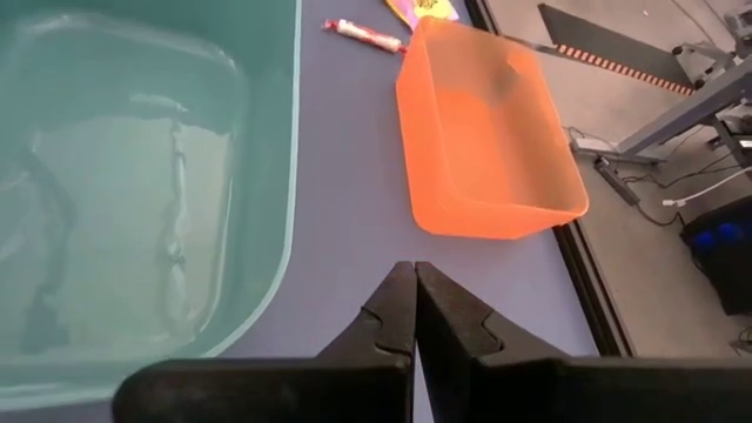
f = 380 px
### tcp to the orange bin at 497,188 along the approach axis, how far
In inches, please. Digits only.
9.6

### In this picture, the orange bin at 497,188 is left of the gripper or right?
right

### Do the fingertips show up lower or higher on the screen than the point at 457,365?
higher

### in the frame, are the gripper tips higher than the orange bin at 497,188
no

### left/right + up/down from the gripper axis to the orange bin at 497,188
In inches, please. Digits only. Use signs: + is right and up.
3.9, -1.9

